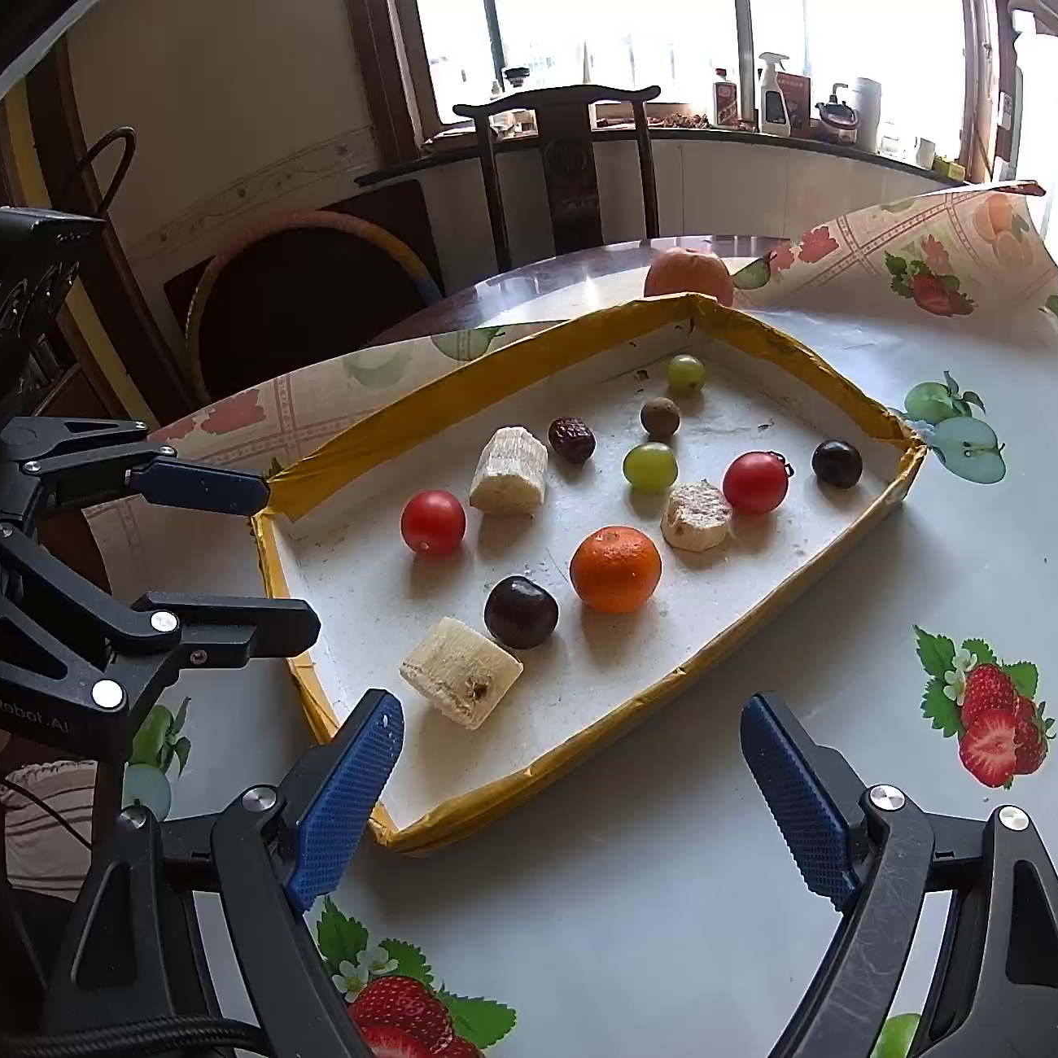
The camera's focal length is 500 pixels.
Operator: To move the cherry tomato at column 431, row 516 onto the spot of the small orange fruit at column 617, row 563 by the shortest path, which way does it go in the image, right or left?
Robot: Right
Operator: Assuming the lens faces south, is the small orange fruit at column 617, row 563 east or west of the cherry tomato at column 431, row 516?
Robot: West
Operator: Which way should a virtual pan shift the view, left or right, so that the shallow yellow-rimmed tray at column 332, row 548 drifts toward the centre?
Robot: Left
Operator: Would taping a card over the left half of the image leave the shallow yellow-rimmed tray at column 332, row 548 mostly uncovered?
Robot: No
